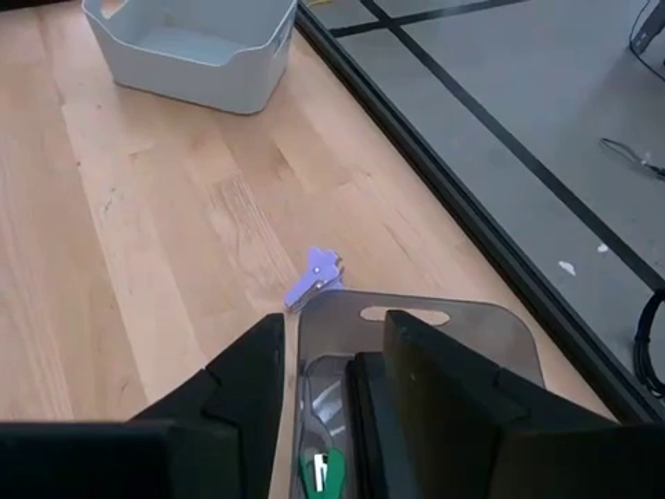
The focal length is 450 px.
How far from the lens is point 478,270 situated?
0.40 metres

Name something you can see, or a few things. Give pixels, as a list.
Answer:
- clear bin (480, 329)

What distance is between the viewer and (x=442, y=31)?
225.1 centimetres

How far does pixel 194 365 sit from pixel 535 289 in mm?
275

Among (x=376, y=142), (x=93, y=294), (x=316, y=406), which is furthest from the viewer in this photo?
(x=376, y=142)

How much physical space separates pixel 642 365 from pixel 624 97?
1.35m

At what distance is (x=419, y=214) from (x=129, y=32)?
14.98 inches

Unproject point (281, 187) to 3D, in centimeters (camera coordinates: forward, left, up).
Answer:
(42.3, 4.9, 5.8)

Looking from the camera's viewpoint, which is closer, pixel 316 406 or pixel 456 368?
pixel 456 368

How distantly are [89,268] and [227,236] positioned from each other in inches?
4.54

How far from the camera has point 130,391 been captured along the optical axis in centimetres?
29.8

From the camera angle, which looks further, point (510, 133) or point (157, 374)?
point (510, 133)

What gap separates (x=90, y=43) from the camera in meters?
0.51

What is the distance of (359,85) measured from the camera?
502mm

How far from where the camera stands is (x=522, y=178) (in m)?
1.72

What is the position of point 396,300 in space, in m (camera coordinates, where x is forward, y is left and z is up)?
(0.286, -0.039, -0.032)

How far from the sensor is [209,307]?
34.3 centimetres

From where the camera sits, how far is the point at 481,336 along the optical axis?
288 millimetres
